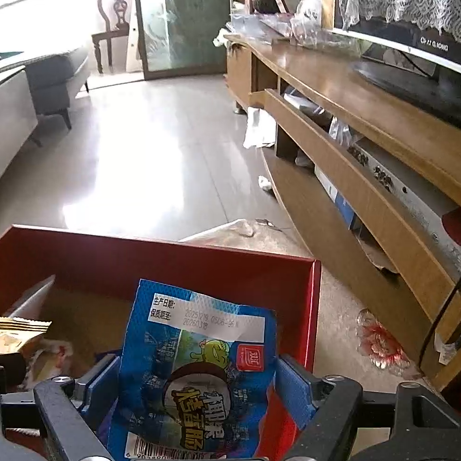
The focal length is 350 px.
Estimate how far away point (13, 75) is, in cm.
101.2
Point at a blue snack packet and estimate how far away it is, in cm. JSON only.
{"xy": [197, 368], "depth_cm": 12.5}
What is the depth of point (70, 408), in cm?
7.7
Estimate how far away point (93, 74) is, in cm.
257.9
